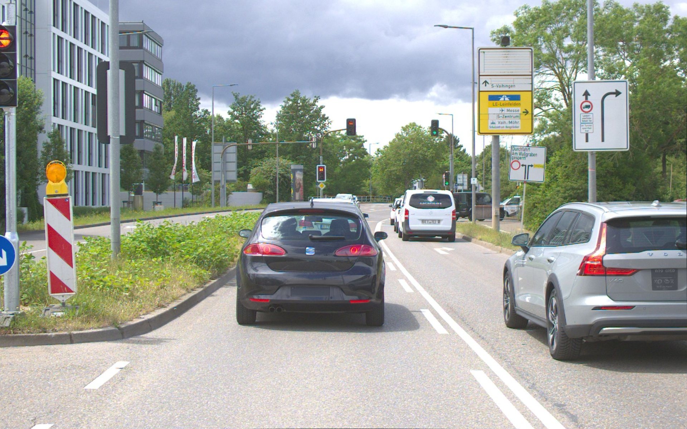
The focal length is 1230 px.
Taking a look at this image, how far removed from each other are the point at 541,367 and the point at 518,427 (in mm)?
2911

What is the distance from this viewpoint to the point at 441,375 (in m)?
10.6

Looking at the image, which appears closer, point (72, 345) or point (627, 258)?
point (627, 258)

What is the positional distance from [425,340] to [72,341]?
3684mm

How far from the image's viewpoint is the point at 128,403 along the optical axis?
8993 millimetres

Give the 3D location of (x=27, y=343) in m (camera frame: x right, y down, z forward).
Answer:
(-3.06, 1.29, 11.95)

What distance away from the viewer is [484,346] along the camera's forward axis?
41.7 ft

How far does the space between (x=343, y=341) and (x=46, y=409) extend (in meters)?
4.68

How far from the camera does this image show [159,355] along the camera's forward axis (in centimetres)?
1149

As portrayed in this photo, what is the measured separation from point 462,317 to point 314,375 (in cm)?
559

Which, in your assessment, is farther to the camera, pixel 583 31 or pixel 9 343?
pixel 583 31

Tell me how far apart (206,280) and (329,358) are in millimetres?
6821

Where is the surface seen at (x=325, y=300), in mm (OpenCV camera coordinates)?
(-169, 977, 13339)

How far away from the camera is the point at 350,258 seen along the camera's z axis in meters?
13.5

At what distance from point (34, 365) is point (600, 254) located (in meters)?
5.10

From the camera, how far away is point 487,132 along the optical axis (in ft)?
160

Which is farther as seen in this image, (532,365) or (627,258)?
(532,365)

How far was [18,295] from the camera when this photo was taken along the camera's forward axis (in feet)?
41.6

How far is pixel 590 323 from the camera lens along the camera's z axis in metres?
10.6

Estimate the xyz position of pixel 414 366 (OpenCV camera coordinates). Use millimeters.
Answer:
(659, 1402, 11058)

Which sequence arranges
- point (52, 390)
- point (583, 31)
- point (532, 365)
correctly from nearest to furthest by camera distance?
point (52, 390) → point (532, 365) → point (583, 31)

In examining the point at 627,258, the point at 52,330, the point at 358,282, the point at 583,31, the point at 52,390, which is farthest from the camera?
the point at 583,31

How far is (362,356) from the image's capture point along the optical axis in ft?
38.8
